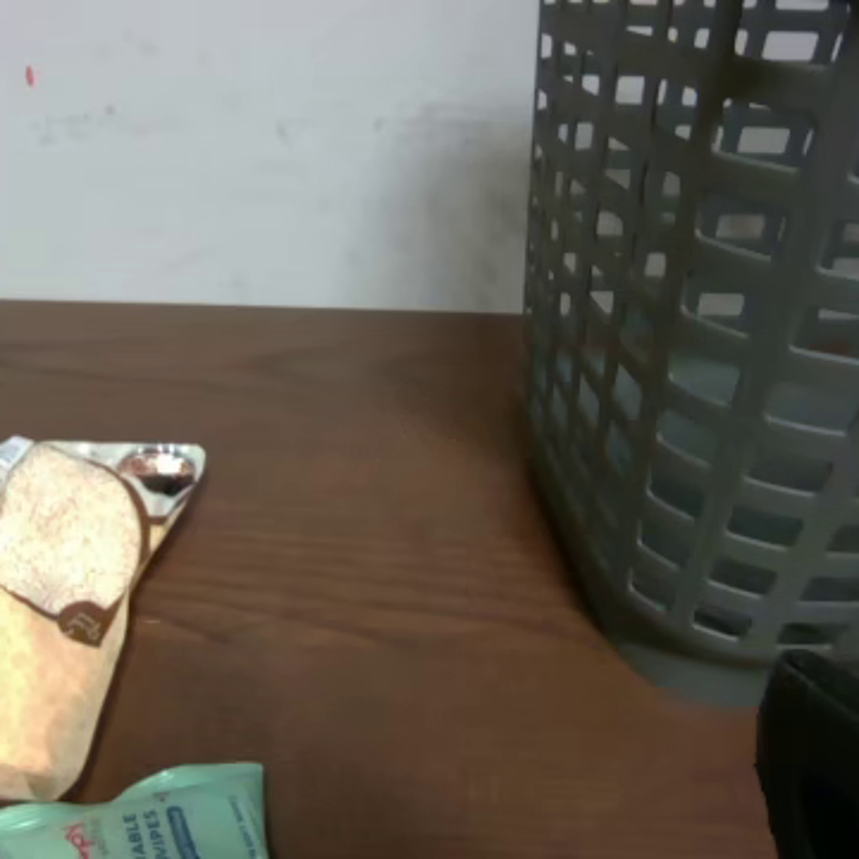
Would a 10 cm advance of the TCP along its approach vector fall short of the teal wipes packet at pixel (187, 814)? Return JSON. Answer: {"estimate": false}
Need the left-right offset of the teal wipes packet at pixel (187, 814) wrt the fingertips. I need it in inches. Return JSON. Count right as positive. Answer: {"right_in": -1.5}
